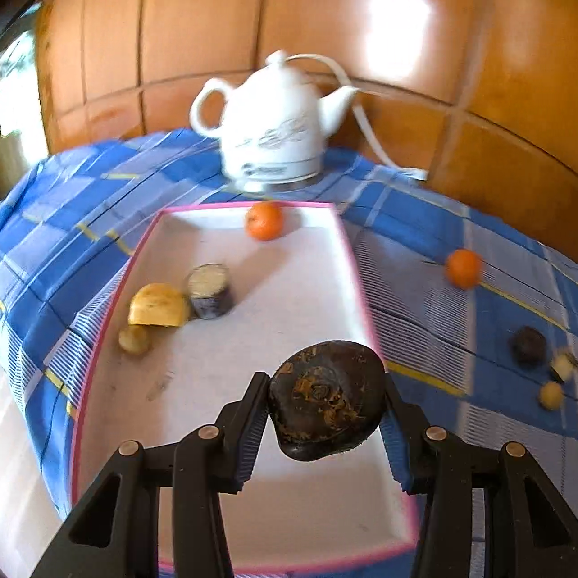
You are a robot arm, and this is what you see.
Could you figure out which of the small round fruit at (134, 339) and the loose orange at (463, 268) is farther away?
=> loose orange
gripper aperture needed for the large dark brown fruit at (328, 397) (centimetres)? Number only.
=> 4.6
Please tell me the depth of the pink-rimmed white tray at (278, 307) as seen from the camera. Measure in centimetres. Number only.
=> 21.4
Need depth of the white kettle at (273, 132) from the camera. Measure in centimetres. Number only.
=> 28.3
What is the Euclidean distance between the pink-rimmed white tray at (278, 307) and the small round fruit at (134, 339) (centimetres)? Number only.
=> 11.3
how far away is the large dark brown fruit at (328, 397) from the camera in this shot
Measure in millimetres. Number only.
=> 95
